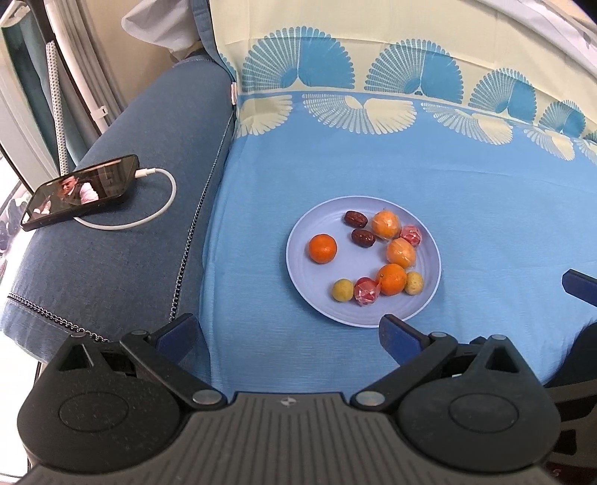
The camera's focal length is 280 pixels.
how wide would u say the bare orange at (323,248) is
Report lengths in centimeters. 4 cm
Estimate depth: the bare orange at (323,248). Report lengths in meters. 0.34 m
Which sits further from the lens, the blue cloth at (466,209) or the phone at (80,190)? the blue cloth
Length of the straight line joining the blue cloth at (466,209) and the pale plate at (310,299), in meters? 0.30 m
